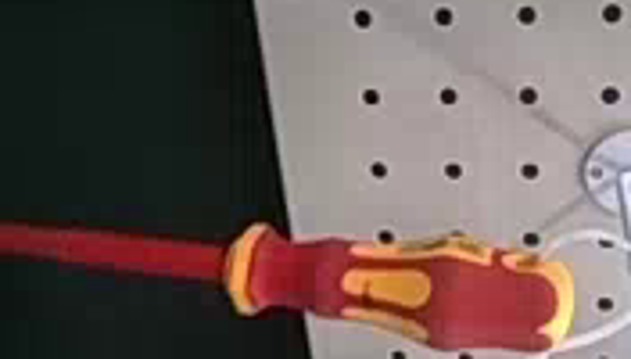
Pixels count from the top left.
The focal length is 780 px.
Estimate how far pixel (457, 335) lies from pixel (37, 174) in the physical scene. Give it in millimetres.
About 226 mm.
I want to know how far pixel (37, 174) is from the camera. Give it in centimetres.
About 37 cm.
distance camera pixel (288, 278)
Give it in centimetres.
About 23 cm.
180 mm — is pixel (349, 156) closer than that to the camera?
No.
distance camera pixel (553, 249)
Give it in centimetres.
About 29 cm.
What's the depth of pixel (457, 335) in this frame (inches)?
About 8 in.
